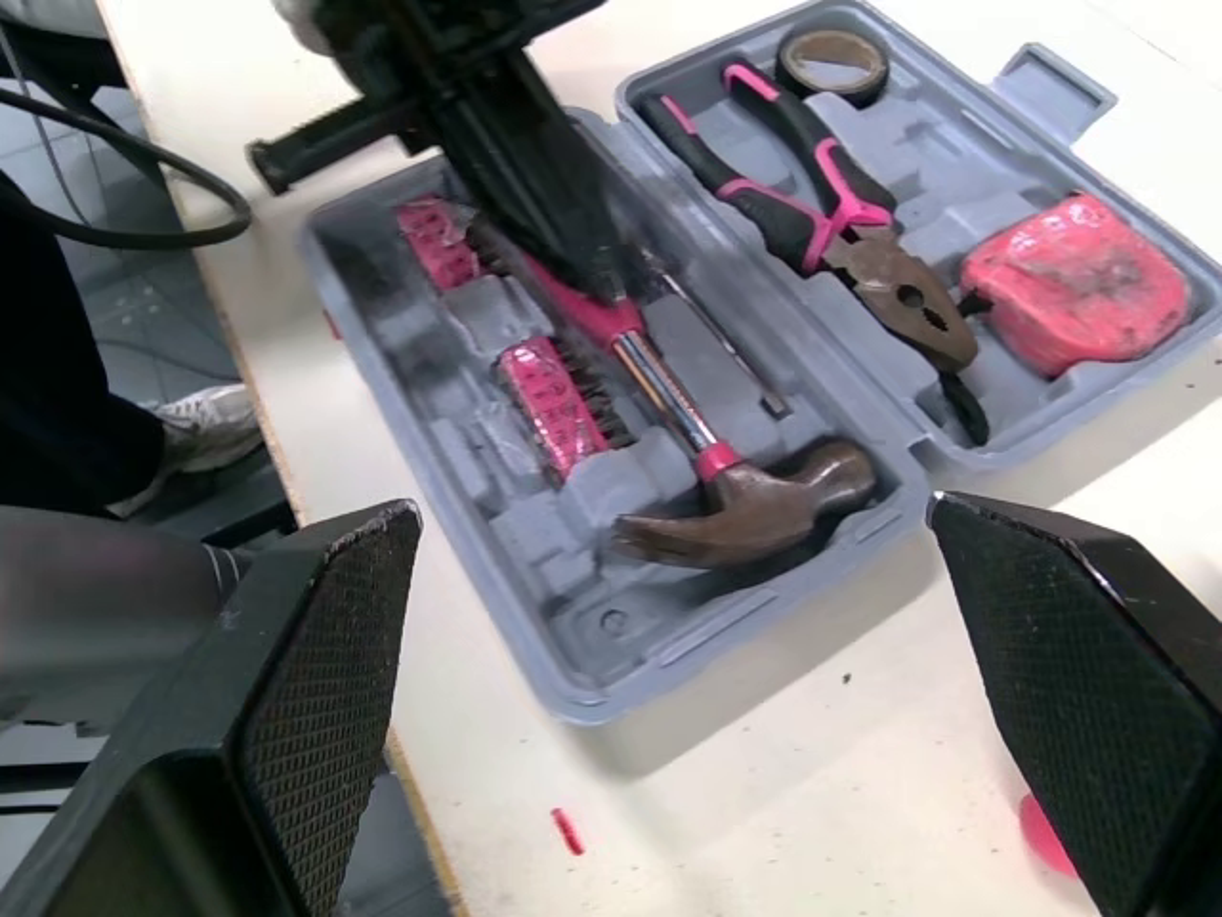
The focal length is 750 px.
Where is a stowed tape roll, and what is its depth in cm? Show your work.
Position in the image: (833, 60)
Opposite edges: (777, 55), (886, 74)
Apparent size = sqrt((886 - 777)^2 + (74 - 55)^2) = 111 px
Actual size ≈ 4.3 cm
Depth = focal length * actual size / apparent size = 750 * 4.3 / 111 = 29.1 cm
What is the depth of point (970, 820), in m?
0.18
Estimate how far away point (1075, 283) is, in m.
0.23
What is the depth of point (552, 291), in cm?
24.2
